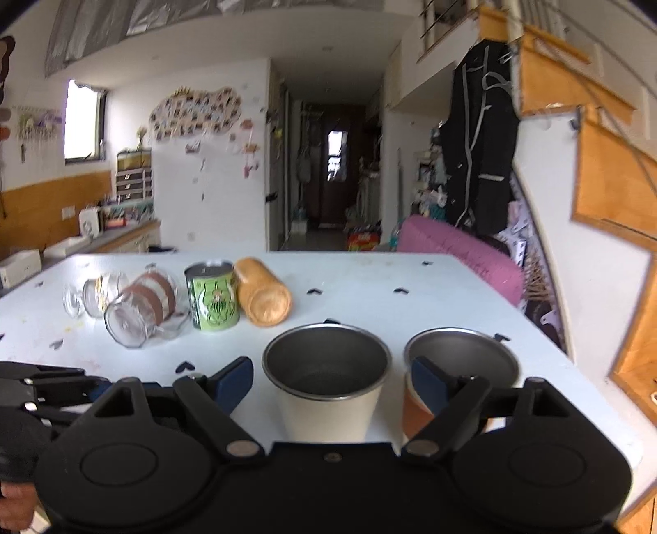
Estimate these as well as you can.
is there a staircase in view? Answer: Yes, on the right side.
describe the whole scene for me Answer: A black gripper faces a white table holding two open metal-lined cups, a patterned can, a tan cylinder and some clear glassware. Behind it is a home interior with a counter and window on the left, a hallway leading to a dark door, and wooden stairs on the right. A dark garment hangs by the stairs above a pink seat-like object.
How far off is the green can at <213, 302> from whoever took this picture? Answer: Roughly 38.5 centimetres
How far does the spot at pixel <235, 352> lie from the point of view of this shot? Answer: Roughly 35.9 centimetres
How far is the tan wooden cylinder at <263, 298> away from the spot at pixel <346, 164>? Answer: Roughly 438.4 centimetres
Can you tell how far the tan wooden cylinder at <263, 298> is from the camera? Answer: Roughly 41.0 centimetres
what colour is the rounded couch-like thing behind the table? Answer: Pink
